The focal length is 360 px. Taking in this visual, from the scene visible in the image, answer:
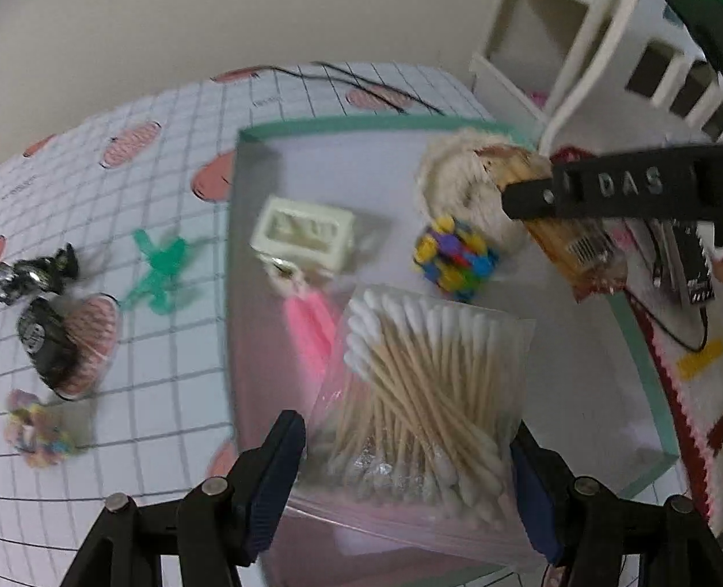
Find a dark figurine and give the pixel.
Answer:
[30, 276]

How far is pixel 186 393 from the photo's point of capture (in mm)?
164

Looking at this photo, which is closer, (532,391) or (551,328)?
(532,391)

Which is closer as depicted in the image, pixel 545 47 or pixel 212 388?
pixel 212 388

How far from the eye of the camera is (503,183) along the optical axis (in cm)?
16.3

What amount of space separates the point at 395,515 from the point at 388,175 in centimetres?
22.4

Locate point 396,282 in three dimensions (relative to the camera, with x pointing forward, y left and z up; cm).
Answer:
(20.4, -2.0, 0.7)

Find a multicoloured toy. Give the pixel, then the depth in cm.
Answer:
(456, 262), 17.4 cm

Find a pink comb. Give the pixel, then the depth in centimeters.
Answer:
(308, 328), 16.0 centimeters

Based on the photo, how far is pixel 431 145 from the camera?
0.726 ft

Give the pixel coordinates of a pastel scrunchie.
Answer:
[35, 437]

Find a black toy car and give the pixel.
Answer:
(47, 343)

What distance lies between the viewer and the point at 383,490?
0.292 ft

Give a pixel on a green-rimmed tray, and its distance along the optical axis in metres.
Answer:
[340,125], 0.255 metres

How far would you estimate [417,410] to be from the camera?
97mm

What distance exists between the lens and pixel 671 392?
0.185 m

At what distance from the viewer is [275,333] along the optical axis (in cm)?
18.3

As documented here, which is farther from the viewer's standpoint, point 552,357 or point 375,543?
point 552,357

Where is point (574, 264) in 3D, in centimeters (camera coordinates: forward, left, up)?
(13.1, -9.0, 1.4)

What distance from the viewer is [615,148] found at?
11.52 inches

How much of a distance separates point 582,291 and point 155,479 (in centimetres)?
22.3

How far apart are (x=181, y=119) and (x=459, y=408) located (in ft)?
1.176

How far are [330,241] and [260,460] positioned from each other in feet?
0.406
